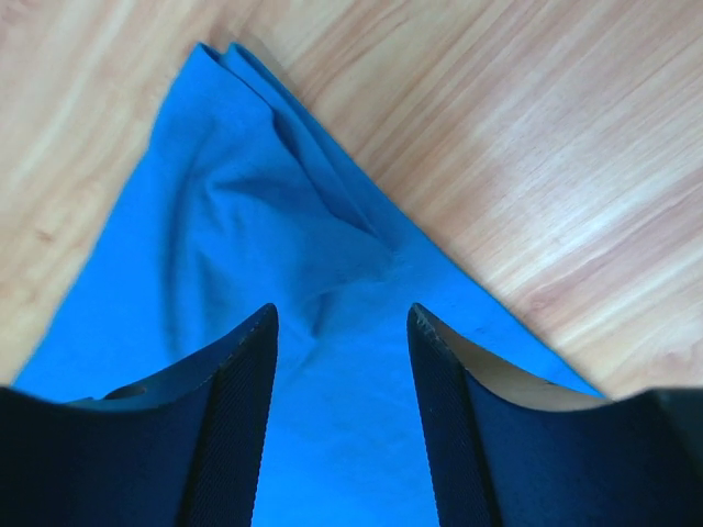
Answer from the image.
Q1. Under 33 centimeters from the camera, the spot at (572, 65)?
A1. yes

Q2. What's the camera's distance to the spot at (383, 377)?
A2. Estimated at 19.9 centimeters.

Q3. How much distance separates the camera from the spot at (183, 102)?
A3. 16.5 centimeters, roughly.

